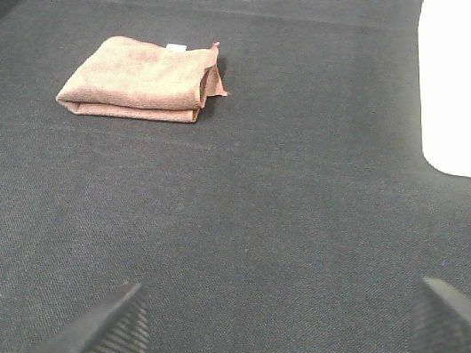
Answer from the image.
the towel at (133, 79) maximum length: 0.178 m
